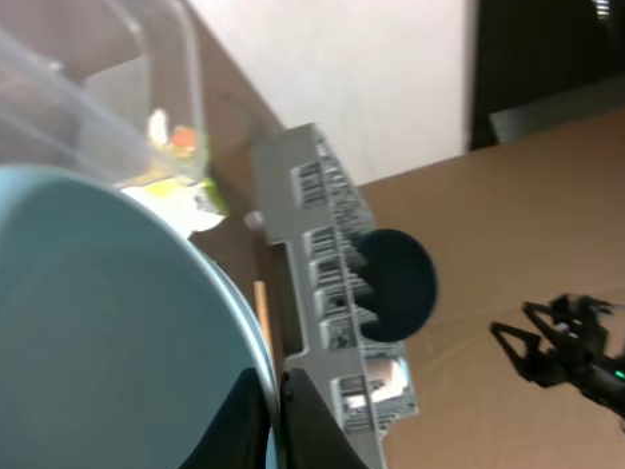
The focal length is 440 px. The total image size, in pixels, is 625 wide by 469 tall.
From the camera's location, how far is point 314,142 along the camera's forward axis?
0.61 meters

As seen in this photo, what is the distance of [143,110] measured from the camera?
0.26 meters

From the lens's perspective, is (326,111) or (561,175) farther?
(561,175)

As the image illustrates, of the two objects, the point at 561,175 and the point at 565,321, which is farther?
the point at 561,175

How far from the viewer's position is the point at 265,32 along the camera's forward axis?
636 millimetres

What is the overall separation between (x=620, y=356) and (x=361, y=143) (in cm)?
62.4

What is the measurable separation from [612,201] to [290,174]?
82.5 cm

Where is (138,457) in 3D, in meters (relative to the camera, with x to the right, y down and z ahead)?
(-0.053, 0.068, 0.127)

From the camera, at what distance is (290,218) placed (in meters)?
0.59

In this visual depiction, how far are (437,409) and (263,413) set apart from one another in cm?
110.0

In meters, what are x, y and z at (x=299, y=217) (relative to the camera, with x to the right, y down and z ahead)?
(-0.018, -0.023, 0.588)

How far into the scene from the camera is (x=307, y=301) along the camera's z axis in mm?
557

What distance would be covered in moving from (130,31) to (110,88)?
0.126 ft

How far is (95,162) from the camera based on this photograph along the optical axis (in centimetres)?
19.7

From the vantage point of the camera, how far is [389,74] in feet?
2.62

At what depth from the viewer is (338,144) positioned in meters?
0.99

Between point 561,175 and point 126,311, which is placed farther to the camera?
point 561,175

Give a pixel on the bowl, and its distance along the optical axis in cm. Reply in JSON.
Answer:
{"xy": [32, 329], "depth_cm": 12.5}
